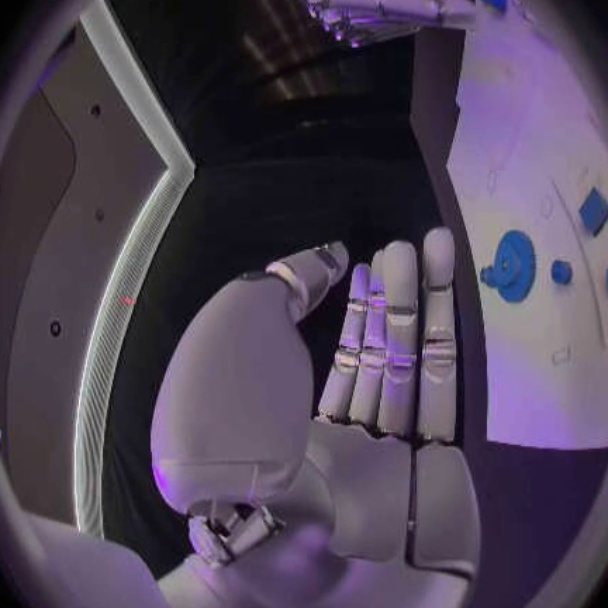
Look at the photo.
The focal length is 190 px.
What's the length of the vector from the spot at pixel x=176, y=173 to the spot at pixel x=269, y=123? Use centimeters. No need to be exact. approximately 72 cm
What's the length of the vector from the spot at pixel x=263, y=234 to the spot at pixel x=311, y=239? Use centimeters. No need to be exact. approximately 21 cm
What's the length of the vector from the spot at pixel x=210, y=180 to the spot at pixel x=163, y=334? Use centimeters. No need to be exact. approximately 78 cm
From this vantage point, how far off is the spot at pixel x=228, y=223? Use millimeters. approximately 847 mm
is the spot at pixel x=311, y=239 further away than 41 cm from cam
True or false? true
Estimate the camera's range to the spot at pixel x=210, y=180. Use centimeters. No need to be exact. approximately 104 cm
